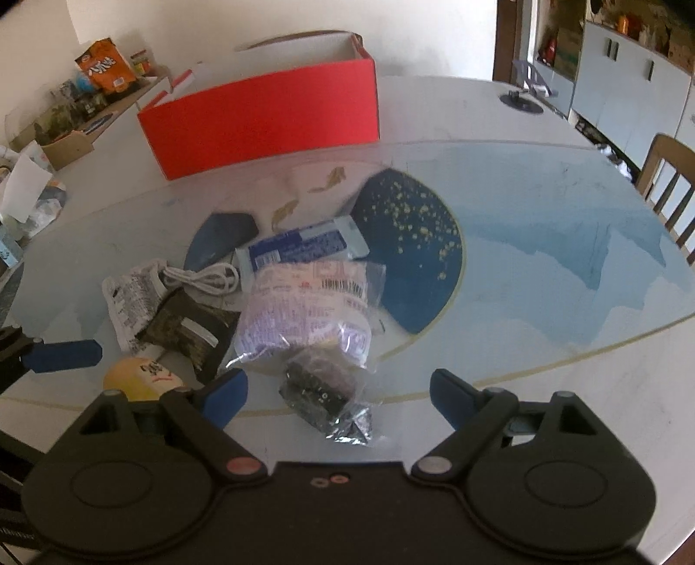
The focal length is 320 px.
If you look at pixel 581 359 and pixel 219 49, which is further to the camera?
pixel 219 49

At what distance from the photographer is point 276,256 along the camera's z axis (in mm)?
243

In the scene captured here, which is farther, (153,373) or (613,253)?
(613,253)

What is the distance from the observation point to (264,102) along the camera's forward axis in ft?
0.982

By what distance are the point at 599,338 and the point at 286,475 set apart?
0.246 m

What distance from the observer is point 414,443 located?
16.9cm

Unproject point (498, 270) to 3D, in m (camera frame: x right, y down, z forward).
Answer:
(0.124, -0.021, 0.233)

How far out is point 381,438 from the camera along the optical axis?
0.569ft

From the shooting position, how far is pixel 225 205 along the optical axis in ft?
1.039

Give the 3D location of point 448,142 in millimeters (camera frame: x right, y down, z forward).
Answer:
(133, -189, 350)

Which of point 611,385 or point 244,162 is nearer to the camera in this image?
point 611,385

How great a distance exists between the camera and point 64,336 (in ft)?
0.790

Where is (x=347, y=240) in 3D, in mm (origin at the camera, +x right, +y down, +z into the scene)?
(6, -43, 245)

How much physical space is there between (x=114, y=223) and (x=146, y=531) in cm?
42.3

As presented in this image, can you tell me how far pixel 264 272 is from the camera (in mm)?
195

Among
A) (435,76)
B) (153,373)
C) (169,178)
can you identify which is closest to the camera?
(153,373)

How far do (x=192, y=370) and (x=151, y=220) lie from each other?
0.215m

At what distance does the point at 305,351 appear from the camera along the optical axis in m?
0.175

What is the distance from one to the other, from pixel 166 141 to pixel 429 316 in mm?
356

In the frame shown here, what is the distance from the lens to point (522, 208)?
272 millimetres

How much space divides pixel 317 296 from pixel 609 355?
21.9 cm

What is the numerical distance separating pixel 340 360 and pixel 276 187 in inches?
8.69

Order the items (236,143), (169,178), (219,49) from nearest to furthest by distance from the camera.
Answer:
(236,143), (169,178), (219,49)
